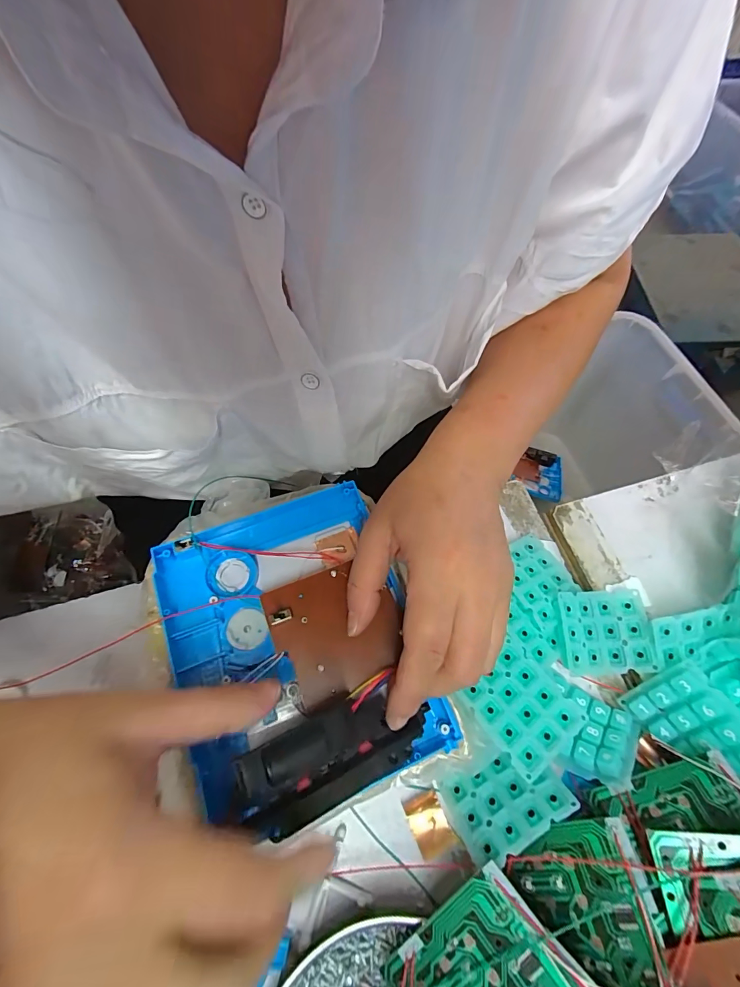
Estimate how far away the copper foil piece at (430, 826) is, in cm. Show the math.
Edges: (416, 794), (443, 856)
True span: about 3.9 cm
Span in the image = sqrt((443 - 416)^2 + (856 - 794)^2) = 68 px
Focal length: about 400 px
Depth = focal length * true span / span in the image = 400 * 3.9 / 68 = 22.9 cm
